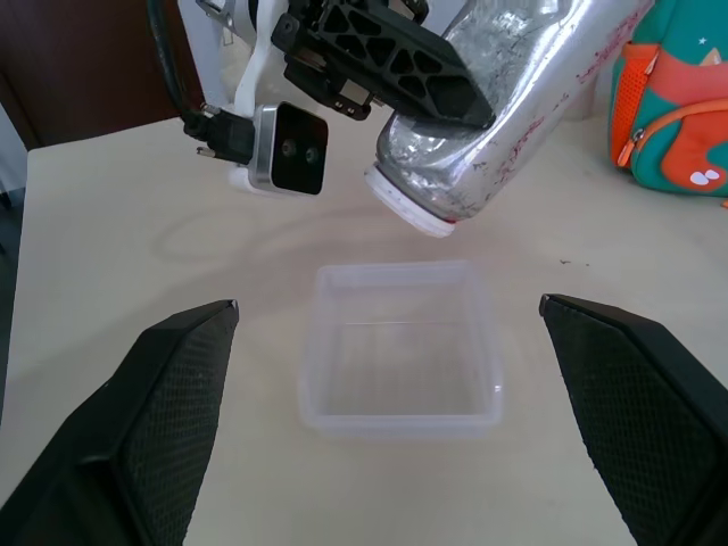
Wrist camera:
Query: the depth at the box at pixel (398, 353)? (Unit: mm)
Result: 288 mm
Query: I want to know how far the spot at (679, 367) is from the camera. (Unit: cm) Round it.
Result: 6 cm
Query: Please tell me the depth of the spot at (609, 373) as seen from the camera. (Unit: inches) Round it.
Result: 3 in
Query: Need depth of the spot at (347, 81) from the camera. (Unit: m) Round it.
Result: 0.20 m
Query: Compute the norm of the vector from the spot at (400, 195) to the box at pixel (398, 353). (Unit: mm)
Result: 133 mm
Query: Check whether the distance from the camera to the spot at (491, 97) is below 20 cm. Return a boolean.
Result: True
